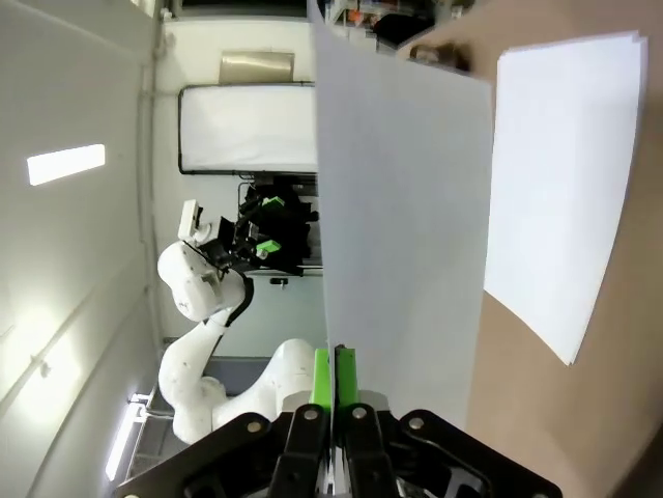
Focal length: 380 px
- So how far is the spot at pixel [88, 191] from the spot at pixel [240, 170] in metres?
- 1.74 meters
- Depth of the spot at pixel [240, 170] from the viewer in metres?
- 3.92 meters
- Which is farther from the spot the photo was taken from, the spot at pixel [111, 194] or the spot at pixel [88, 191]?
- the spot at pixel [111, 194]
- distance camera the spot at pixel [401, 365]
I need it in metres.
- 0.17 meters
- Which of the spot at pixel [246, 313] or the spot at pixel [481, 435] is the shorter distance from the camera?
- the spot at pixel [481, 435]
- I want to know how far the spot at pixel [166, 327] is from the camera. I need it in metres.
- 4.43 meters
